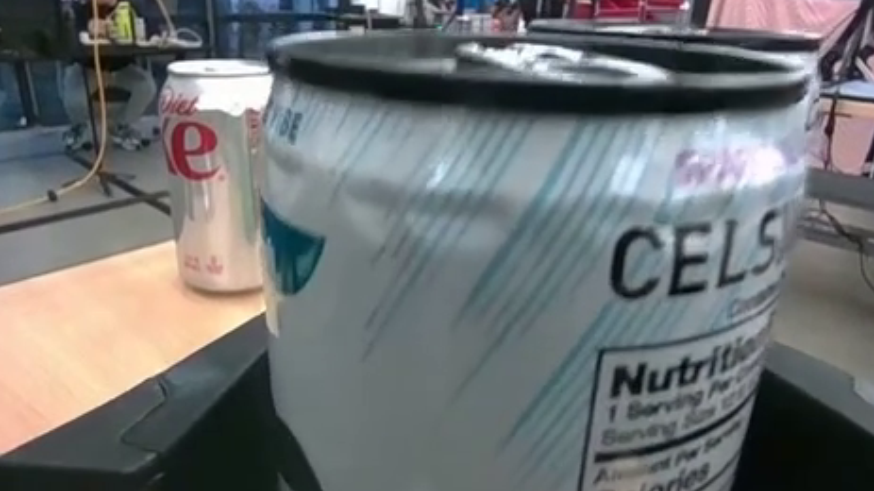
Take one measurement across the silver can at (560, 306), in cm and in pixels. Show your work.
Real size ≈ 5.3 cm
Opposite edges: (267, 298), (771, 312)
Size in the image = sqrt((771 - 267)^2 + (312 - 298)^2) = 504 px
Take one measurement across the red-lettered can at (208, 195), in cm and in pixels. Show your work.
Real size ≈ 12.1 cm
Opposite edges: (204, 289), (216, 61)
Size in the image = sqrt((216 - 204)^2 + (289 - 61)^2) = 228 px
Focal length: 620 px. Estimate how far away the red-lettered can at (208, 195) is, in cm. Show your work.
Distance = focal length * real size / size in the image = 620 * 12.1 / 228 = 32.9 cm
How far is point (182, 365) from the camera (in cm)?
7.7
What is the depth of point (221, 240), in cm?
32.2
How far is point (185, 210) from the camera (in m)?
0.320
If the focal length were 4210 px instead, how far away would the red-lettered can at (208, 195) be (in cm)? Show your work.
Distance = focal length * real size / size in the image = 4210 * 12.1 / 228 = 223.4 cm
